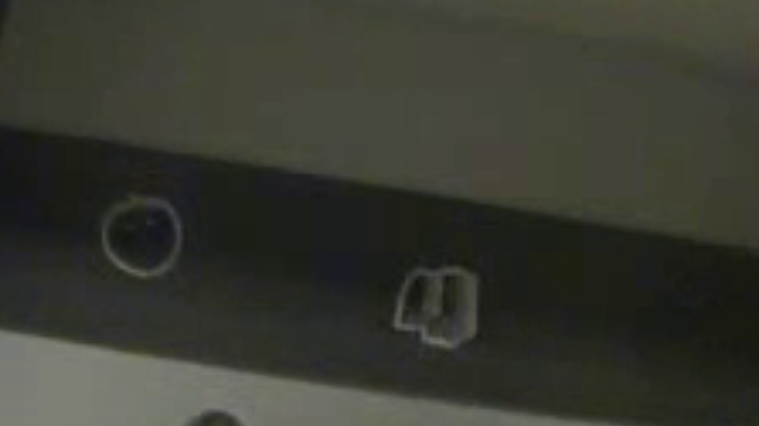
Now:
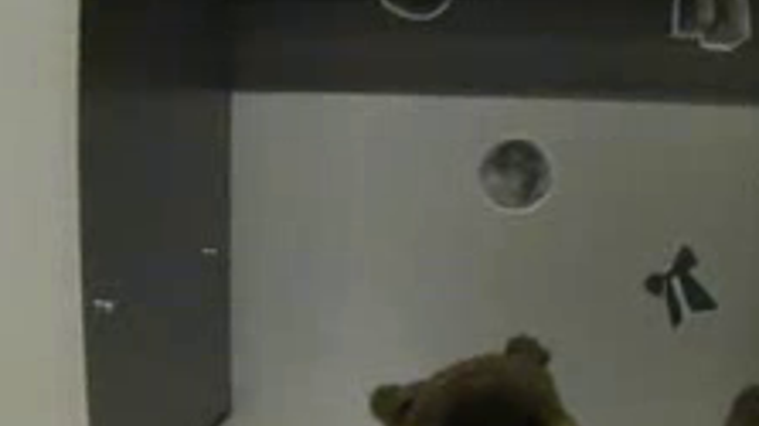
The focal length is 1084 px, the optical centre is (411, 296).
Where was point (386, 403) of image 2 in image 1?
out of view
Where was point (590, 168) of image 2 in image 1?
out of view
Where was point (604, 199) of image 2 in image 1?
out of view
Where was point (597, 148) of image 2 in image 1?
out of view
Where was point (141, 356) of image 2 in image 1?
out of view
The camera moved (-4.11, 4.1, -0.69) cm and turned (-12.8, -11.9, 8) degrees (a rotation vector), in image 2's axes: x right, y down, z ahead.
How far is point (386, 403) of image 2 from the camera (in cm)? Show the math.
In image 1: out of view, so can't triangulate
Depth by eye ~ 47.0 cm
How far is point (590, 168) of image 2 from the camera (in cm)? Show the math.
In image 1: out of view, so can't triangulate
Depth by eye ~ 60.3 cm
